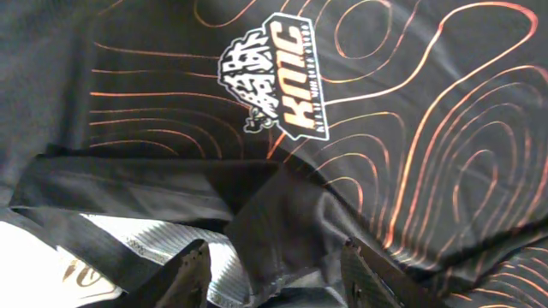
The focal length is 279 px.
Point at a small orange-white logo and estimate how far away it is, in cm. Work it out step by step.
Pixel: (274, 77)
Edge pixels: (225, 87), (319, 73)
Size in the image = √((319 - 225)² + (87 - 73)²) = 95 px
Actual size ≈ 5.5 cm
Distance = focal length · actual size / size in the image = 279 · 5.5 / 95 = 16.2 cm
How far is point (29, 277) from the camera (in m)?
0.127
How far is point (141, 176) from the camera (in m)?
0.136
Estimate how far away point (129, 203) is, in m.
0.136
